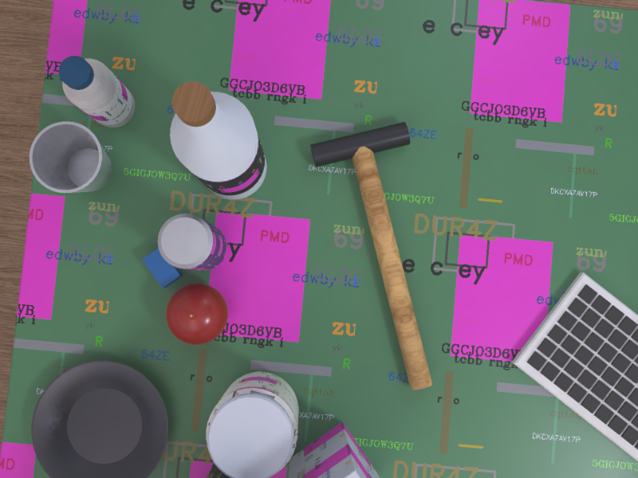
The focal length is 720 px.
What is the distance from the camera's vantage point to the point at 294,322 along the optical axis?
0.814 metres

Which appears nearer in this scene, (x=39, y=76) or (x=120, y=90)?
(x=120, y=90)

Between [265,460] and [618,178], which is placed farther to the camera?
[618,178]

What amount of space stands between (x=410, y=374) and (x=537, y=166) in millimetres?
282

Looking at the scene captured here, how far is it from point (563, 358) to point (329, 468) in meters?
0.310

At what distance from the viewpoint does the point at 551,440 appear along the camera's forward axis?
0.812m

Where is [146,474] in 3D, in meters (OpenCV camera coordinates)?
(-0.188, 0.257, 0.781)

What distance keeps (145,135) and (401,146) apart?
29.3cm

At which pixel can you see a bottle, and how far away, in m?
(96,91), 0.713 m

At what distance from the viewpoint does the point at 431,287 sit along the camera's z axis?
0.820 meters

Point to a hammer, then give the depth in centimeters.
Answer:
[382, 233], 79.6 centimeters

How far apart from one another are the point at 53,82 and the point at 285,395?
446mm

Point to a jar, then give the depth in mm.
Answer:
(254, 427), 660 mm

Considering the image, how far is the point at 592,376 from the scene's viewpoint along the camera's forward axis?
80.0 centimetres

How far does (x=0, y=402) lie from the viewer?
5.670 ft

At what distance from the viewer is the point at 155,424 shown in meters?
0.792

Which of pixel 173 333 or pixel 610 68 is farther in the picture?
pixel 610 68

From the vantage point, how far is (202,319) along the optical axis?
75.2 centimetres

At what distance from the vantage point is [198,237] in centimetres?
68.4

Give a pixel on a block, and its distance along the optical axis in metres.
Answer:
[162, 269], 0.793 metres

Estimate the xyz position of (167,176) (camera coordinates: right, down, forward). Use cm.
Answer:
(-17.4, -7.2, 82.1)
